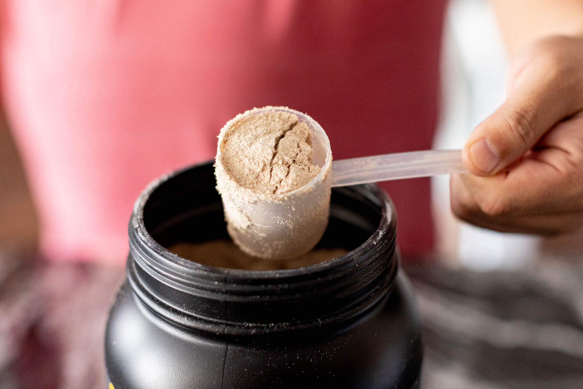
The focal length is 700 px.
The estimated length of the container rim is 10.0 cm.
Width-wise, the scoop handle comes in at 1.2 cm.
The real width of the plastic scoop is roughly 5.8 cm.
The estimate for the length of the container opening is 11.6 cm.
In camera coordinates, the plastic scoop has a depth of 29.7 cm.
